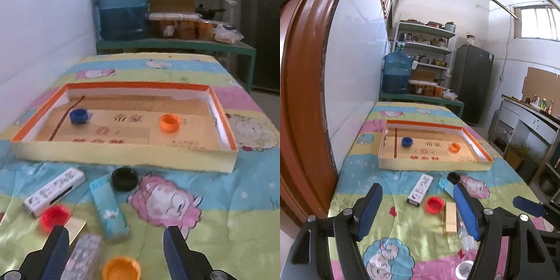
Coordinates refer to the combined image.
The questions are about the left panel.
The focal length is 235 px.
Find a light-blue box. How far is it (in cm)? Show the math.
Position in the image: (109, 210)
Endpoints: (96, 211), (118, 204)
Apparent size = √((118 − 96)² + (211 − 204)²) = 23 px
Physical size ≈ 2.3 cm
Distance from the camera = focal length × physical size / apparent size = 235 × 2.3 / 23 = 23.5 cm
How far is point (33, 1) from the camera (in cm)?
45.2
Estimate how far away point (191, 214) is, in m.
0.226
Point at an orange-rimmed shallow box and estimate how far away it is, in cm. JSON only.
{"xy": [221, 123], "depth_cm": 32.7}
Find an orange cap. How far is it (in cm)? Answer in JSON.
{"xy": [170, 121], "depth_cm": 35.4}
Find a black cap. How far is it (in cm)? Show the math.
Position in the image: (124, 178)
Endpoints: (110, 183), (138, 176)
Apparent size = √((138 − 110)² + (183 − 176)²) = 29 px
Physical size ≈ 3.1 cm
Distance from the camera = focal length × physical size / apparent size = 235 × 3.1 / 29 = 25.1 cm
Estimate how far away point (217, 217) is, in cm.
22.1
